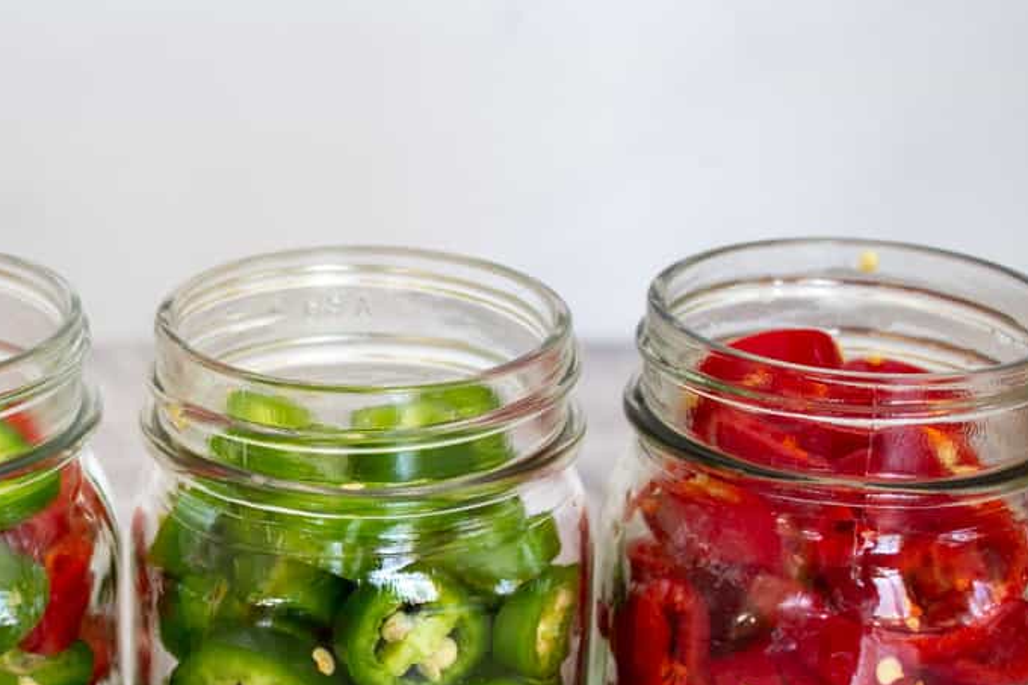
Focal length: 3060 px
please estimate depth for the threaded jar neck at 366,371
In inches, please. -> 21.9 inches.
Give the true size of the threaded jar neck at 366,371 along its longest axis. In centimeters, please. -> Around 7.2 centimeters, longest side.
